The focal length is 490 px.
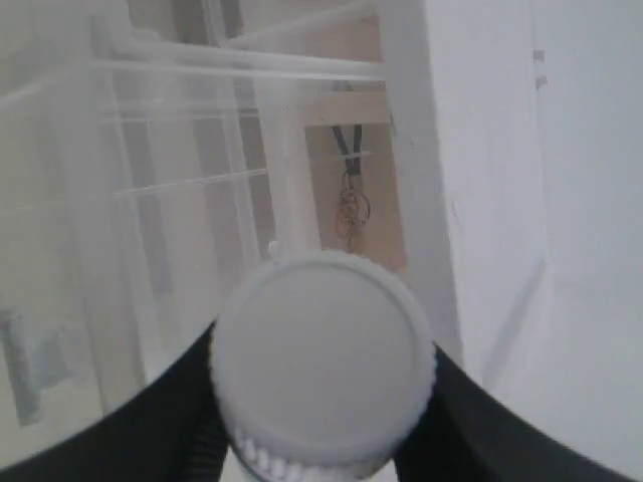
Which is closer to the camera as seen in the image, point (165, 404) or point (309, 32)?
point (165, 404)

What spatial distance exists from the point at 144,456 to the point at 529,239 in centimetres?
30.6

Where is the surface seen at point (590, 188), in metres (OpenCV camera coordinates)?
(0.200, -0.023, 0.370)

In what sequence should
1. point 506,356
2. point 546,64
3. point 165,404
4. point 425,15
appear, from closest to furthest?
point 165,404 < point 425,15 < point 506,356 < point 546,64

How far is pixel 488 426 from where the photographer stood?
7.5 cm

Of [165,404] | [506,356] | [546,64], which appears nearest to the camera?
[165,404]

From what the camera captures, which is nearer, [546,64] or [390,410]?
[390,410]

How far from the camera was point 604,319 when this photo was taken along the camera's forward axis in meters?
0.383

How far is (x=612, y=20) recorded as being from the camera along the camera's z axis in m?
0.341

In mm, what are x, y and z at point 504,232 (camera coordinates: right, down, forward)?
(97, 7, 261)

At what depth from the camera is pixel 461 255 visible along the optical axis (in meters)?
0.189

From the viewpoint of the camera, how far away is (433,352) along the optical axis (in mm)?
85

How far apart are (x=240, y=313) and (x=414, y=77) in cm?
11.8

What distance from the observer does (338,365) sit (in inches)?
3.29

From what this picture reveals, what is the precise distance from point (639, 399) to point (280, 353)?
0.406 metres

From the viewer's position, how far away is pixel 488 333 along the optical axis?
0.216 metres

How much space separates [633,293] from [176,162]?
336mm

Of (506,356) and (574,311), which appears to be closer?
(506,356)

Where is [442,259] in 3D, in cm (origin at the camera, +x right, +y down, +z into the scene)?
(4.5, 1.5, 18.1)

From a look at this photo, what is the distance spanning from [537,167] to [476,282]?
205mm

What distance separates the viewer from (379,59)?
0.596 ft

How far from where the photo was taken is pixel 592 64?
0.353 meters

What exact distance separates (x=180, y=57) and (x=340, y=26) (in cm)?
8.3
